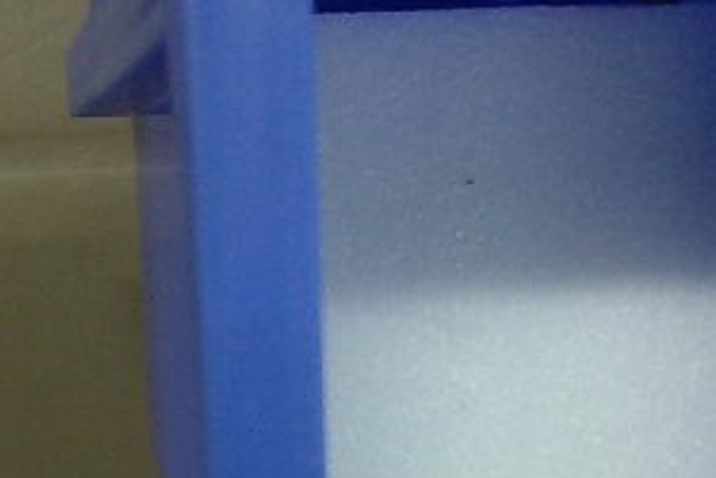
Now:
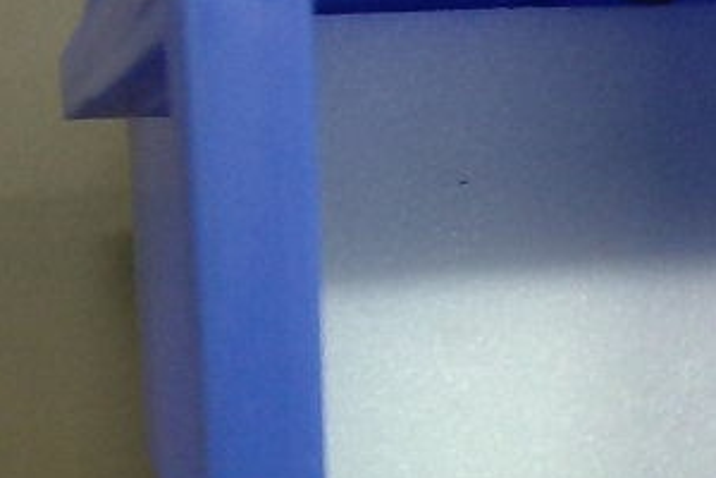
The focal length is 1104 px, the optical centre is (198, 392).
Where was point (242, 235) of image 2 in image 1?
moved
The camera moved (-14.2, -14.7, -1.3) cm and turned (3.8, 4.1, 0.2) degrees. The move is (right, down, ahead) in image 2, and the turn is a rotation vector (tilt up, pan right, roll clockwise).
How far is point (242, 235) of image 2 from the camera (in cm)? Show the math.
Match in image 1: it moved, so can't triangulate
Depth by eye ≈ 9.9 cm
